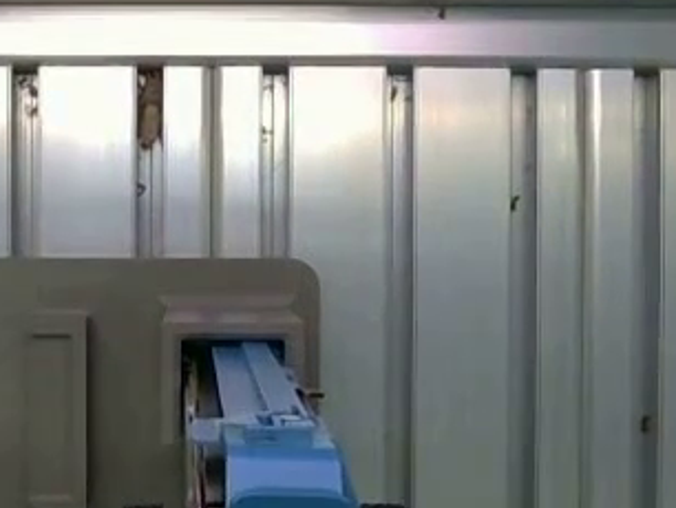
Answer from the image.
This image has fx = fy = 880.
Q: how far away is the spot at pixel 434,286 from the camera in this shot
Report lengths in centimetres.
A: 28.8
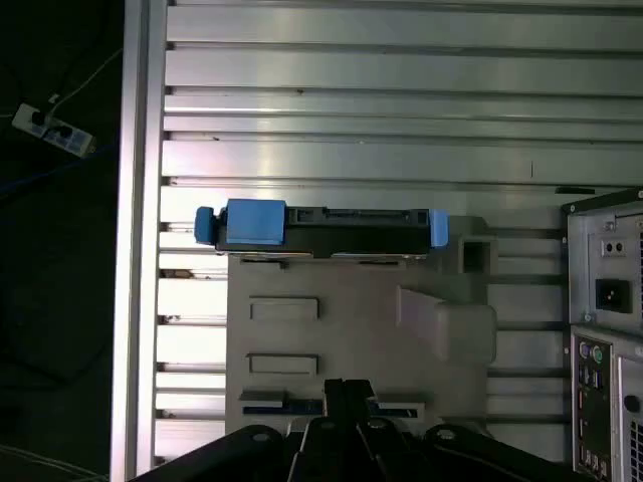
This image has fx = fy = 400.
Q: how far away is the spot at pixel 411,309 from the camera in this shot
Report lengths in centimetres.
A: 28.1
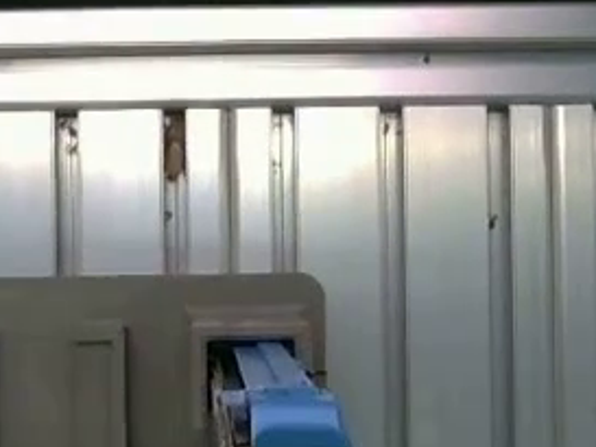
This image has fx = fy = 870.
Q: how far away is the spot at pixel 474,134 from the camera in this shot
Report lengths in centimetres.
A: 32.6
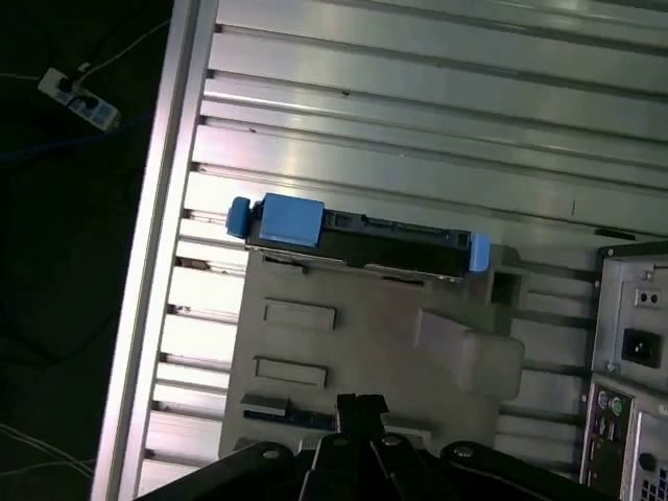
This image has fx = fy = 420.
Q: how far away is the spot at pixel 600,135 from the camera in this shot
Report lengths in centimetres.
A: 34.3
